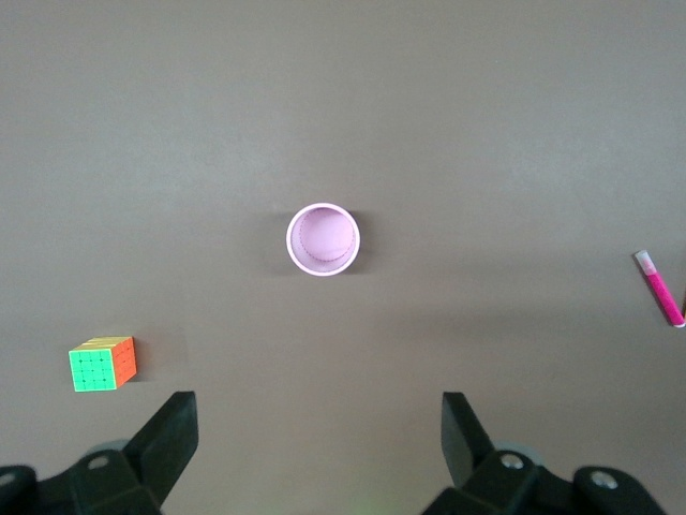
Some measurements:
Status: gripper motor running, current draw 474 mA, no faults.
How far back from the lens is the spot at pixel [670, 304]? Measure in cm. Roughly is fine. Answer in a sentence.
The range from the camera to the spot at pixel [670, 304] is 61 centimetres.
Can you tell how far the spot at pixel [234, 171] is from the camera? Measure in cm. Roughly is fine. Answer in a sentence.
In camera coordinates, the spot at pixel [234, 171] has a depth of 59 centimetres.
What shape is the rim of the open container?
Round, like a circle
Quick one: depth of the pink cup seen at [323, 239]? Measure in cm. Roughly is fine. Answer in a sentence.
Relative to the camera, the pink cup seen at [323, 239] sits at a depth of 60 centimetres.
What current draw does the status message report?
474 mA
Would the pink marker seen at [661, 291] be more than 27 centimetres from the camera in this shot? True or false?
True.
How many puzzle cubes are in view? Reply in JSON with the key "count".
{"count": 1}
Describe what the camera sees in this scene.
A plain grey surface holds a few separate objects: a pale pink cup near the middle, a colourful puzzle cube at the lower left and a bright pink marker at the right edge. Two black gripper parts reach in from the bottom of the view.
